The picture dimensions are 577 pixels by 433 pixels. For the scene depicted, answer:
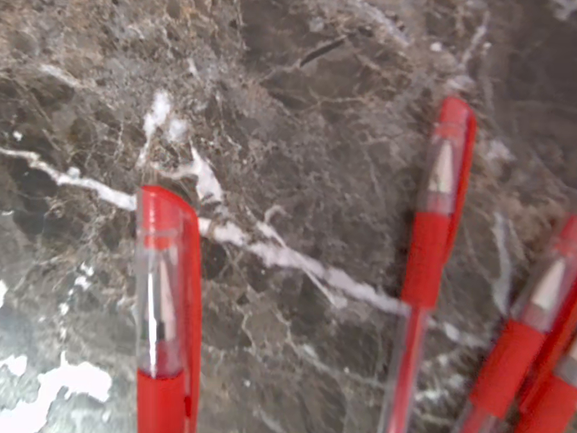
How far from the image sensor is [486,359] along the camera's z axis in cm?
17.9

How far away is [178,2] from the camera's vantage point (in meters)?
0.154

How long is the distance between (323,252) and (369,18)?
8.0 centimetres

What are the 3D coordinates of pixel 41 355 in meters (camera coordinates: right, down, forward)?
(-0.094, 0.051, 0.151)

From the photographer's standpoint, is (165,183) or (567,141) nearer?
(165,183)

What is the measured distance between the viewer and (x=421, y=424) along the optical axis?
17.6cm

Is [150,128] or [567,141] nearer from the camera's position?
[150,128]

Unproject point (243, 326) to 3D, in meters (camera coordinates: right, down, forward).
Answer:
(-0.018, 0.038, 0.164)

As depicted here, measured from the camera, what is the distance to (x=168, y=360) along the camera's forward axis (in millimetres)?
86

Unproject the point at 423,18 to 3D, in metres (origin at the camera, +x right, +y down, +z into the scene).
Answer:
(0.044, -0.065, 0.170)

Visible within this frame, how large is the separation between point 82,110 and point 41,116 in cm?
1.7

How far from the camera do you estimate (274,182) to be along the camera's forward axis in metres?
0.163

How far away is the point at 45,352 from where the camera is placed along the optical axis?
0.495ft

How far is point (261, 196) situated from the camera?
0.163m

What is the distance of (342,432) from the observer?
0.171m

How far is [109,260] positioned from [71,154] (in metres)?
0.041

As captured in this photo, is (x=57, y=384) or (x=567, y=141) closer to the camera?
(x=57, y=384)

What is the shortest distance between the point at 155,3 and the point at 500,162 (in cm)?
13.2

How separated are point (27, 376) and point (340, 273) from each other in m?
0.125

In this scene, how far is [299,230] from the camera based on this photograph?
16.6 centimetres

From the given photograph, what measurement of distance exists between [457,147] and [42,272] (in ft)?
0.501
